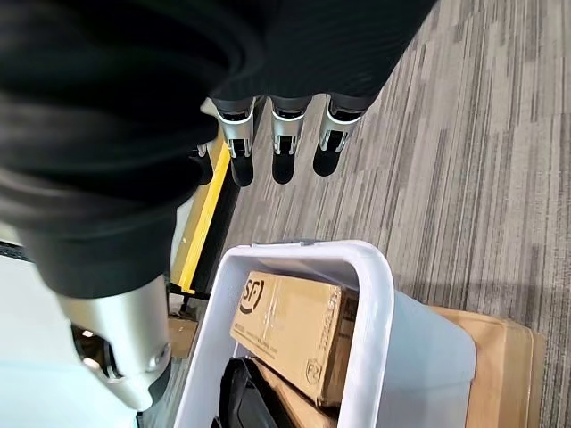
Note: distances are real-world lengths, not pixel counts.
Based on this photo, what's the distance between the point at [371, 141] and the point at [441, 123]?
About 20.1 centimeters

Less than 50 centimeters between the lens and the point at [371, 141]? Answer yes or no.
No

If I'm looking through this camera, how far away is the point at [352, 294]?
About 33.2 centimeters

I want to know how far the point at [352, 294] is from the point at [50, 14].
About 33.8 centimeters

what is distance between the point at [98, 162] and the point at [413, 283]
About 70.8 centimeters

I'd like the distance from the camera to the point at [50, 14].
About 3.8 centimeters

Which object, the point at [210, 117] or the point at [413, 283], has more distance to the camera?
The point at [413, 283]

